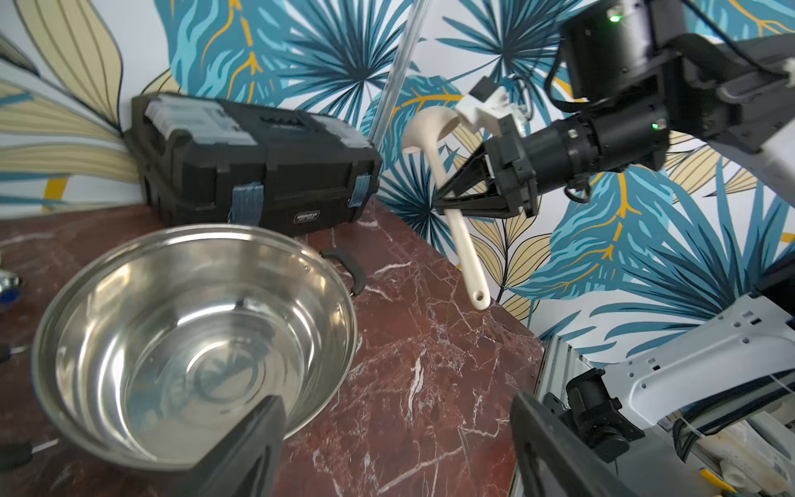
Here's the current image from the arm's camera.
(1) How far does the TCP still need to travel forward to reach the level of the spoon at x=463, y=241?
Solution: Roughly 19.7 centimetres ahead of the tips.
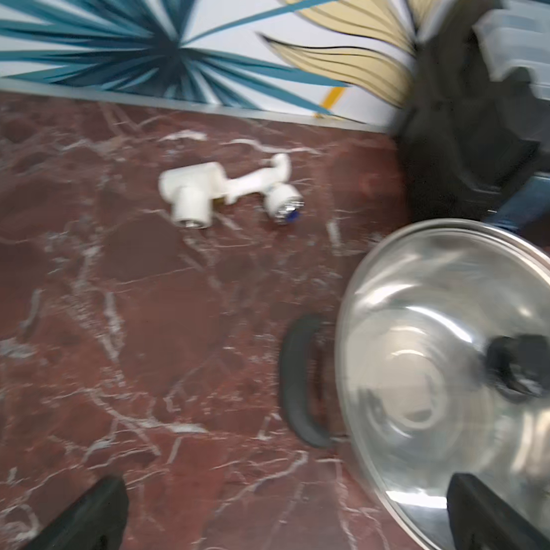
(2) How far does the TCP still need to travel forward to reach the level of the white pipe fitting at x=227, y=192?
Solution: Roughly 32.4 centimetres ahead of the tips.
